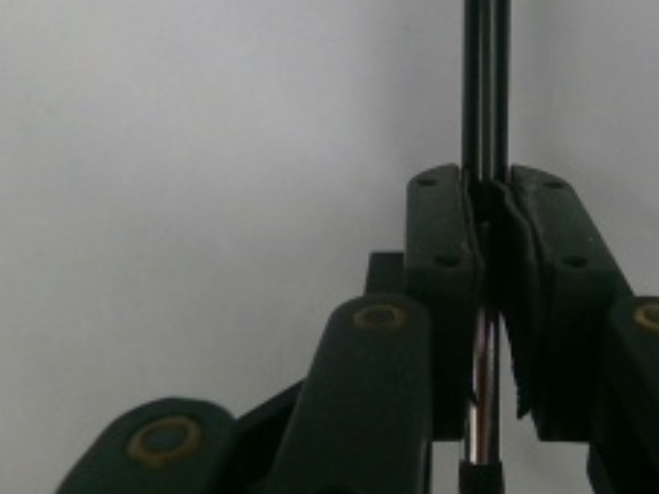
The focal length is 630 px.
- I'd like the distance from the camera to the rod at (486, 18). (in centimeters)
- 8.6 centimeters.
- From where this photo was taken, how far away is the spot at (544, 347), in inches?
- 2.9 inches.
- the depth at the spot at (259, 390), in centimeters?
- 13.9 centimeters.
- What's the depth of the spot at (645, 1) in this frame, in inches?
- 4.6 inches.
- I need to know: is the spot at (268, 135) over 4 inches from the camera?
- Yes.
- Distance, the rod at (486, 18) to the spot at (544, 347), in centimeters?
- 4.6 centimeters.
